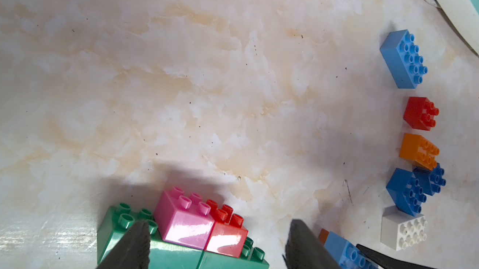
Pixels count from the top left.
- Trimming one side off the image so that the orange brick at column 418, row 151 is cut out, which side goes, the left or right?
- right
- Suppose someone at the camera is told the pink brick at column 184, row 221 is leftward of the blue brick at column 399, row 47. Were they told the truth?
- yes
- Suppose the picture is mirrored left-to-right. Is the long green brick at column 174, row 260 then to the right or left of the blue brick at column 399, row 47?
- right
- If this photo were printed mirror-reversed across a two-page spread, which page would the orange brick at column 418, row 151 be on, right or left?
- left
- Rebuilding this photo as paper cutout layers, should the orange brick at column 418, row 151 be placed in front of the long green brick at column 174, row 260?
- no
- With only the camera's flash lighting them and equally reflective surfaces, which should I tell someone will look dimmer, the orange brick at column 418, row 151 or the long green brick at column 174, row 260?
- the orange brick
